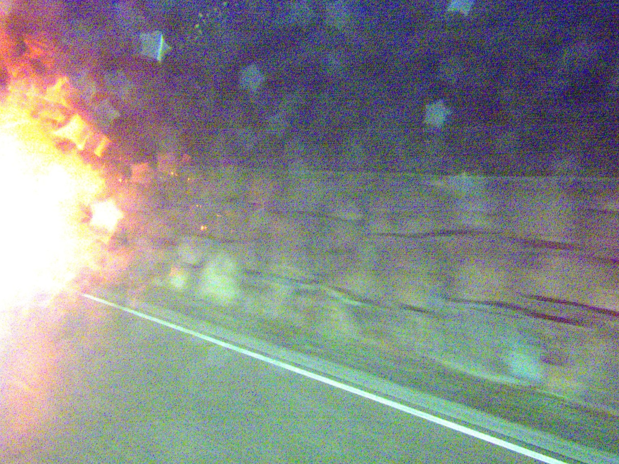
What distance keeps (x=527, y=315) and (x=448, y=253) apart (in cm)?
118

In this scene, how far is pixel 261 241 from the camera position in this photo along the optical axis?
6.80 meters

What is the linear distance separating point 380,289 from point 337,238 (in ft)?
3.59

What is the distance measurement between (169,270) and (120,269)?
1.58m

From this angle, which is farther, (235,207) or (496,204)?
(235,207)

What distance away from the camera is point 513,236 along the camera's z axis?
15.8 ft

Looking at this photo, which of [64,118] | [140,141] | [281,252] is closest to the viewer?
[281,252]

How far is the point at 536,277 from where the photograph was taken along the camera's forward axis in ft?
15.2

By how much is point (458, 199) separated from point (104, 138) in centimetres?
1512

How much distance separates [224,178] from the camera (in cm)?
747

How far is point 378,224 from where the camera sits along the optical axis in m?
5.79

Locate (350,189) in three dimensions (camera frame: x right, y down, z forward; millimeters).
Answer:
(647, -645, 6052)

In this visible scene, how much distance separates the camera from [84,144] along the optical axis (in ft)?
54.5

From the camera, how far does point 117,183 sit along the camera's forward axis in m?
9.27

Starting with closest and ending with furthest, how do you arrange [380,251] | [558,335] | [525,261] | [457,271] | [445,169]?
[558,335], [525,261], [457,271], [380,251], [445,169]

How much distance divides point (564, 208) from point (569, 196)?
0.46ft

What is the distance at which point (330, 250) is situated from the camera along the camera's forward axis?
6109mm

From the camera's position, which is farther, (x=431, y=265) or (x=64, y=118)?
(x=64, y=118)

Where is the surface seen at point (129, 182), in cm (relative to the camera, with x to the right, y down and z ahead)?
(-427, -112, 909)

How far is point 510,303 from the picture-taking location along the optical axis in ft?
15.2

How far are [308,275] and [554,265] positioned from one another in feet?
11.1

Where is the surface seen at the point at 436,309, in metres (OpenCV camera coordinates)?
(1.71, 1.01, 5.12)

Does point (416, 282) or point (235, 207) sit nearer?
point (416, 282)
